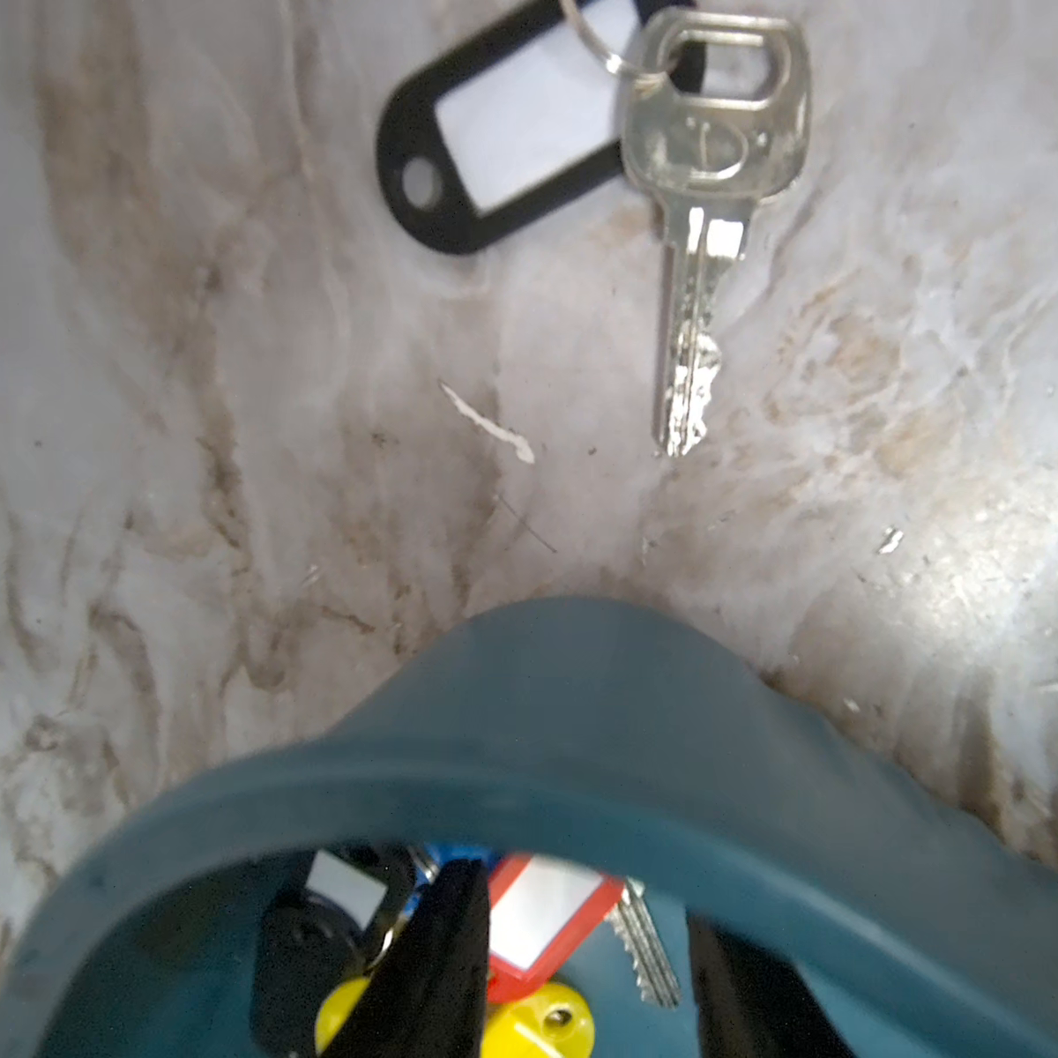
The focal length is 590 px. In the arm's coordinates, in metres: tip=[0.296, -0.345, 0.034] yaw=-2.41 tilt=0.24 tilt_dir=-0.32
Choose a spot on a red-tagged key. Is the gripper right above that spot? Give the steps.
Red-tagged key: at (545, 914)
Going straight down, the gripper lands at: (605, 795)
Error right in the image ≈ -0.011 m
Error up in the image ≈ -0.020 m
Image right, in the arm's axes = (cos(yaw), sin(yaw)) = (cos(-2.41), sin(-2.41)) = (-0.744, -0.668)
Image up, in the arm's axes = (-sin(yaw), cos(yaw)) = (0.668, -0.744)
Move = error right × image right + error up × image up = -0.011 × (-0.744, -0.668) + (-0.020) × (0.668, -0.744) = (-0.005, 0.022) m
New position = tip + move = (0.296, -0.345) + (-0.005, 0.022) = (0.291, -0.323) m
Length of the move = √((-0.005)² + 0.022²) = 0.023 m
Lined up (within 0.02 m)? 0.023 ≥ 0.02, so no
